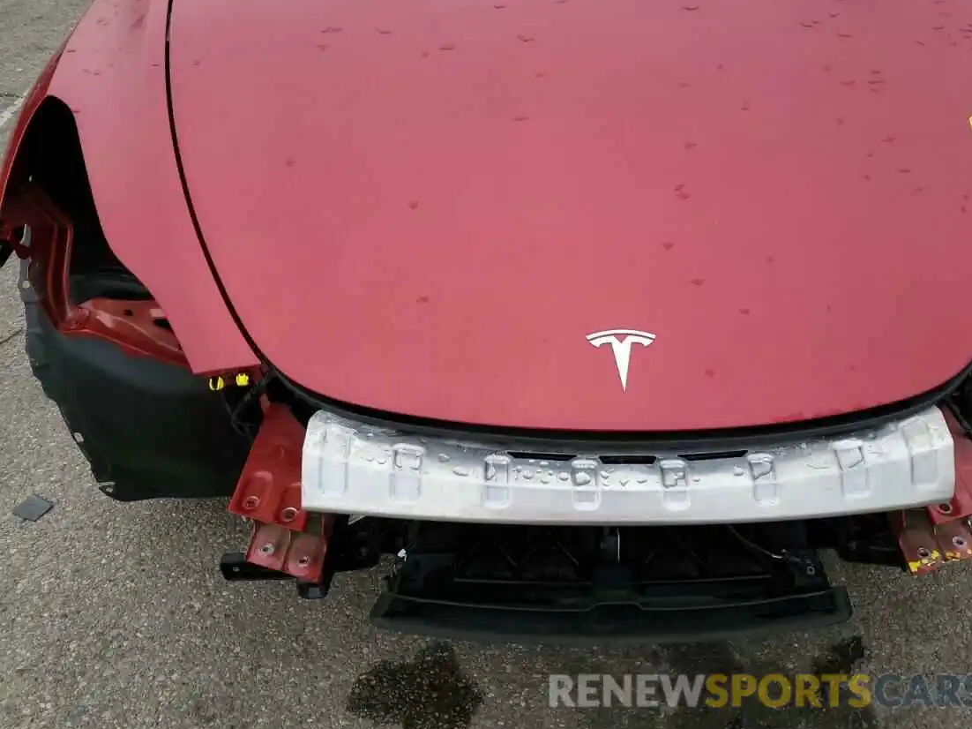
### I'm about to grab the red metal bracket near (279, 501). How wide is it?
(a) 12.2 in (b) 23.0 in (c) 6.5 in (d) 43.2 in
(c) 6.5 in

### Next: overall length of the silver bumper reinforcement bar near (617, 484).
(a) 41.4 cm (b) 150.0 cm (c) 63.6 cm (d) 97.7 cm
(d) 97.7 cm

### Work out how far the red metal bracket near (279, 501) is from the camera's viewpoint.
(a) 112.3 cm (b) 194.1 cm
(b) 194.1 cm

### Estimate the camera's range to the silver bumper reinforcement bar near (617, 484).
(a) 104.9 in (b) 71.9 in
(b) 71.9 in

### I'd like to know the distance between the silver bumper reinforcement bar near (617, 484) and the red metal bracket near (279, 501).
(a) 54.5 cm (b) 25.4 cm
(a) 54.5 cm

